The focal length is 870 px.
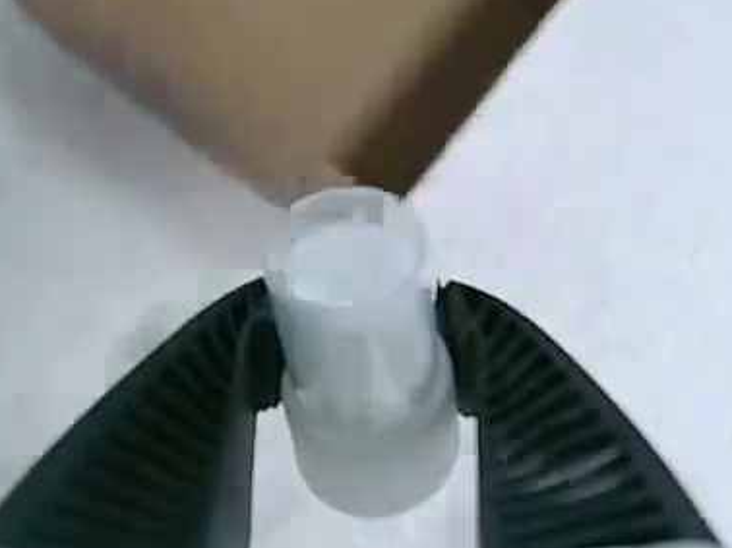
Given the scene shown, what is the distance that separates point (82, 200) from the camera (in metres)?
0.31

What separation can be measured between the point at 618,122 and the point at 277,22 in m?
0.14

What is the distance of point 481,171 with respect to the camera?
0.33 m

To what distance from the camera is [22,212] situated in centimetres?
30.4

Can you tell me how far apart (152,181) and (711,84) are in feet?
0.74

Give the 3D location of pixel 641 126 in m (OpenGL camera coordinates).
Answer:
(0.110, 0.058, -0.339)

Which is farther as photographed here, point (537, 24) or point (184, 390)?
point (537, 24)

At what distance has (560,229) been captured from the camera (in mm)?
323

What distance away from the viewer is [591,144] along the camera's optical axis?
334mm

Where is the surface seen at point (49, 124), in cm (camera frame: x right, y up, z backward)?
(-11.4, 5.4, -31.8)

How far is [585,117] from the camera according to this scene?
0.34 metres

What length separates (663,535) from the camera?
87 mm

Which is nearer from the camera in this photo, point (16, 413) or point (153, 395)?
point (153, 395)

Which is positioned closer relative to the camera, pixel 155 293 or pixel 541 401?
pixel 541 401

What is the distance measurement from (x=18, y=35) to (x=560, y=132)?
209 mm

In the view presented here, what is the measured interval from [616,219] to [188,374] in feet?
0.80

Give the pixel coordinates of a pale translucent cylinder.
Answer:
[355,392]

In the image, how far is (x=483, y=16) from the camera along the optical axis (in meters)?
0.36
